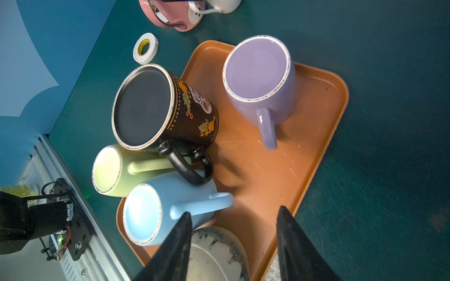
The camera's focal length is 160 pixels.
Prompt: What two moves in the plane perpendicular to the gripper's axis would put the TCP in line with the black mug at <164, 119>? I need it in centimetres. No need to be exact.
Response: 7 to the left, 2 up

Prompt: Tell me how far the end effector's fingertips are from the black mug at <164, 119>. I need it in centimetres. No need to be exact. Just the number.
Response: 12

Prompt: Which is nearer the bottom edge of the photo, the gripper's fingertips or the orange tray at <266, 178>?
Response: the gripper's fingertips

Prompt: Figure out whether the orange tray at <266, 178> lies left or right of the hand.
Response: right

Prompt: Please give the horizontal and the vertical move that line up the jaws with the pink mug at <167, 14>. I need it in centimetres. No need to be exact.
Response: 11 to the left, 14 up

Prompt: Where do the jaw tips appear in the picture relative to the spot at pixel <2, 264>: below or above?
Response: above

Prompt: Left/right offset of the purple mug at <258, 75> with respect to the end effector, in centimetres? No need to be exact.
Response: 3 to the right

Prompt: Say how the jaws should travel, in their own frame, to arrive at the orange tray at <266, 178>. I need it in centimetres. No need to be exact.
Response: 6 to the right, 7 down, 11 forward

